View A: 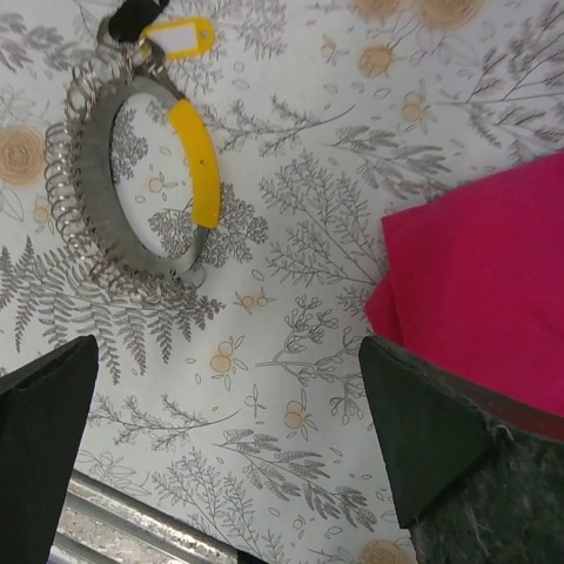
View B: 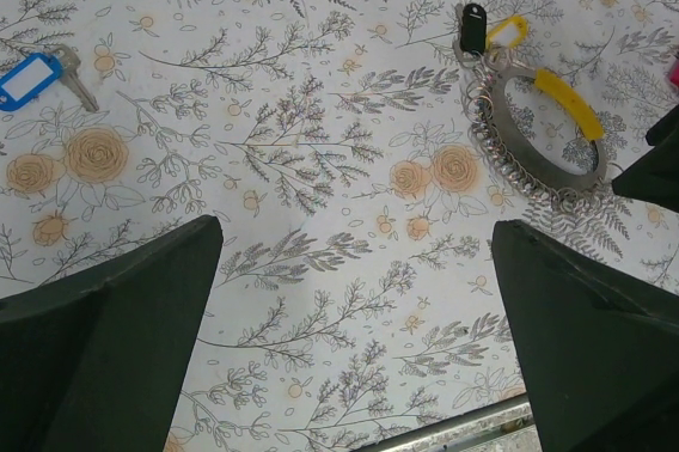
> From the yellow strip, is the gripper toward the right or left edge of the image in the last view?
left
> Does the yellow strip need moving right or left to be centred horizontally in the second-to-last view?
right
